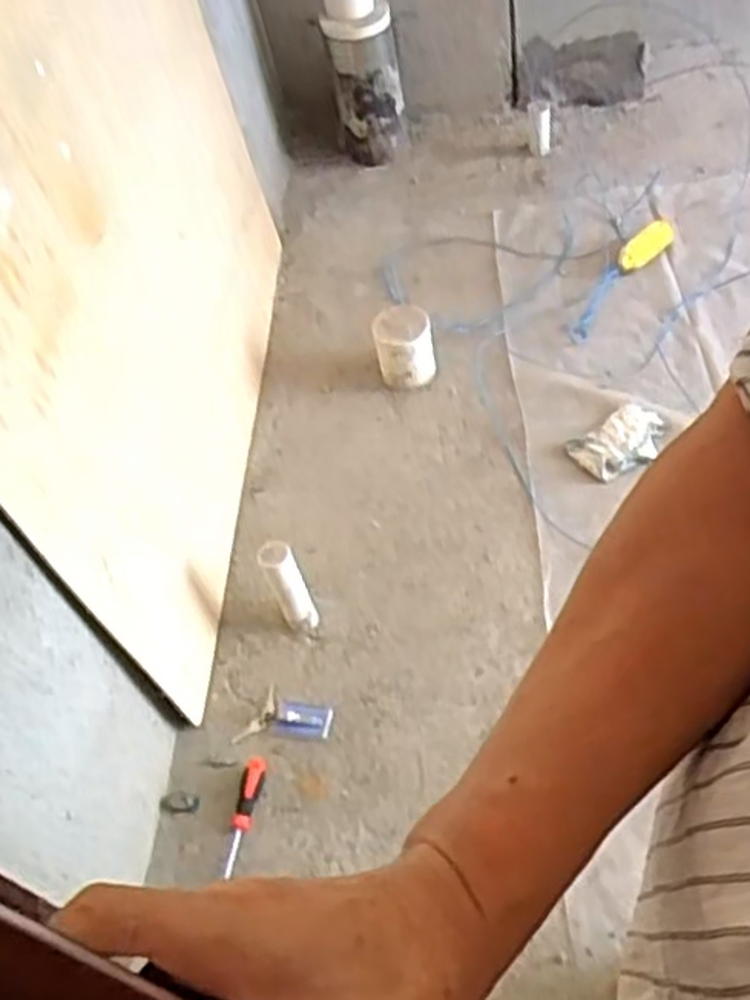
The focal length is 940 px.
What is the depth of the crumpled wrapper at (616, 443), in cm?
172.0
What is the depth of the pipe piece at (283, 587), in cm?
151.2
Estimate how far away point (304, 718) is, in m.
1.460
